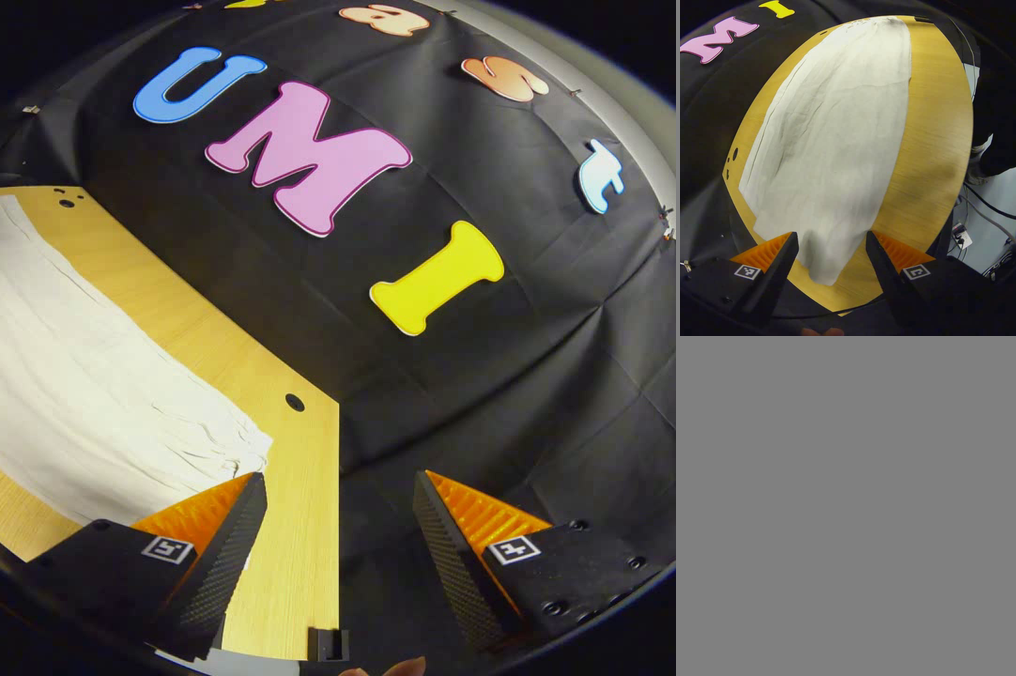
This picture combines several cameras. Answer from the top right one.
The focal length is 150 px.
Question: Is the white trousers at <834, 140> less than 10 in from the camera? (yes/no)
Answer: yes

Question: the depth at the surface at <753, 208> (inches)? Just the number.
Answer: 10.9

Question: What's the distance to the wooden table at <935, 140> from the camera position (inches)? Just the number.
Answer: 5.0

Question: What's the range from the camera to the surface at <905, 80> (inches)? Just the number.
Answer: 6.0

